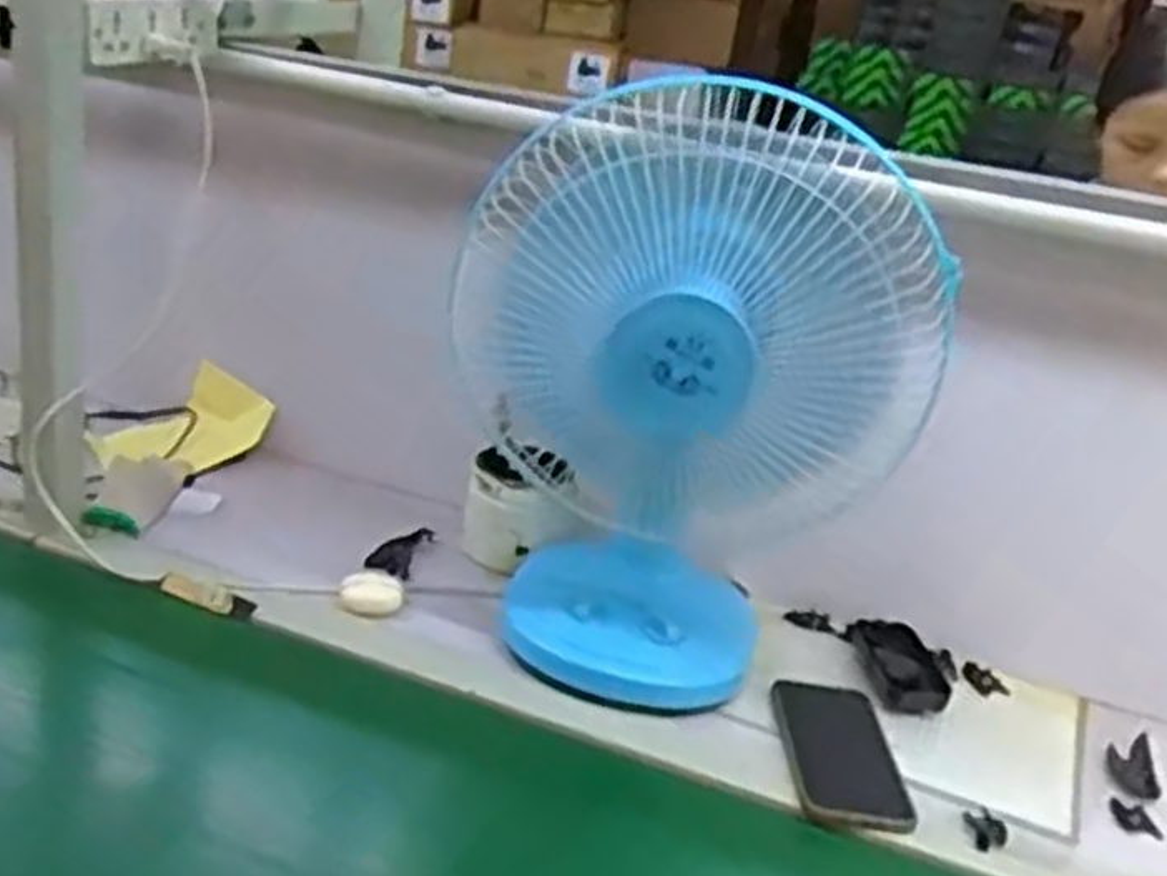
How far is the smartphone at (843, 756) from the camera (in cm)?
89.7
